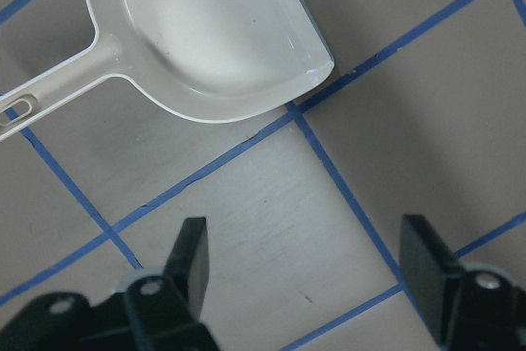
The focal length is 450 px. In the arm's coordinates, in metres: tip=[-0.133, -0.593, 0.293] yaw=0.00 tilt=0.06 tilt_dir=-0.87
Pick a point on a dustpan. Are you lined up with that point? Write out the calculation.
Dustpan: pixel (197, 15)
Spot straight below the gripper: (280, 87)
Error right in the image ≈ -0.076 m
Error up in the image ≈ 0.068 m
Image right, in the arm's axes = (cos(yaw), sin(yaw)) = (cos(0.00), sin(0.00)) = (1.000, 0.000)
Image up, in the arm's axes = (-sin(yaw), cos(yaw)) = (0.000, 1.000)
Move = error right × image right + error up × image up = -0.076 × (1.000, 0.000) + 0.068 × (0.000, 1.000) = (-0.076, 0.068) m
Target = tip + move = (-0.133, -0.593) + (-0.076, 0.068) = (-0.209, -0.525) m
Distance to move = √((-0.076)² + 0.068²) = 0.102 m
Lined up (within 0.02 m)? 0.102 ≥ 0.02, so no
